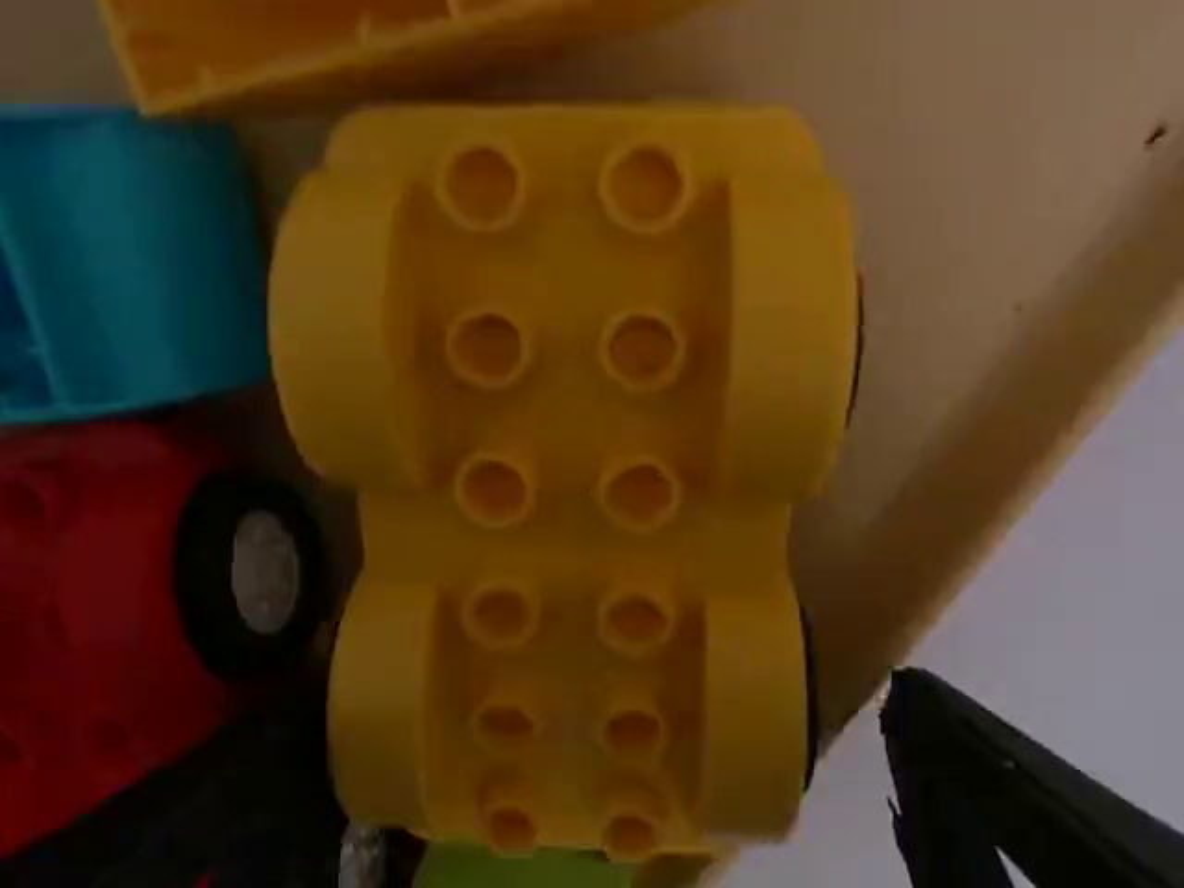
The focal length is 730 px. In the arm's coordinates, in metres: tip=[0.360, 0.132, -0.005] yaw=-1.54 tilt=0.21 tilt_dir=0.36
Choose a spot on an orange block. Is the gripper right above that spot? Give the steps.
Orange block: pixel (370, 39)
Where the gripper would land: (611, 713)
Gap right in the image ~ -0.023 m
Gap up in the image ~ 0.080 m
Image right, in the arm's axes = (cos(yaw), sin(yaw)) = (cos(-1.54), sin(-1.54)) = (0.031, -1.000)
Image up, in the arm's axes = (-sin(yaw), cos(yaw)) = (1.000, 0.031)
Move = gap right * image right + gap up * image up = -0.023 * (0.031, -1.000) + 0.080 * (1.000, 0.031) = (0.079, 0.025) m
New position = tip + move = (0.360, 0.132) + (0.079, 0.025) = (0.439, 0.157) m
Distance to move = sqrt(0.079**2 + 0.025**2) = 0.083 m
Lined up (within 0.02 m)? 0.083 >= 0.02, so no
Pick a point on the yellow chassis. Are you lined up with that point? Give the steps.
Yellow chassis: pixel (572, 539)
Where the gripper would land: (611, 713)
Gap right in the image ~ -0.004 m
Gap up in the image ~ 0.028 m
Image right, in the arm's axes = (cos(yaw), sin(yaw)) = (cos(-1.54), sin(-1.54)) = (0.031, -1.000)
Image up, in the arm's axes = (-sin(yaw), cos(yaw)) = (1.000, 0.031)
Move = gap right * image right + gap up * image up = -0.004 * (0.031, -1.000) + 0.028 * (1.000, 0.031) = (0.028, 0.005) m
New position = tip + move = (0.360, 0.132) + (0.028, 0.005) = (0.388, 0.137) m
Distance to move = sqrt(0.028**2 + 0.005**2) = 0.028 m
Lined up (within 0.02 m)? 0.028 >= 0.02, so no
